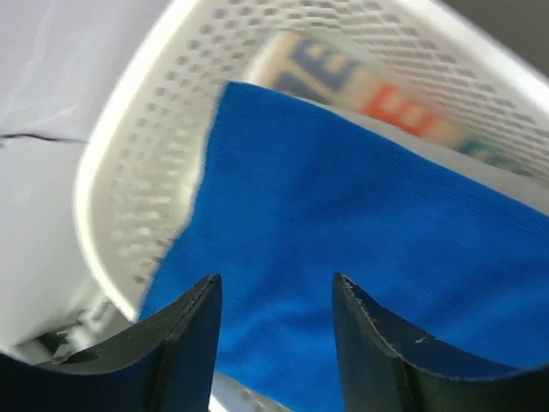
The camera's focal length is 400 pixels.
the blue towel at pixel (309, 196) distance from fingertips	73 mm
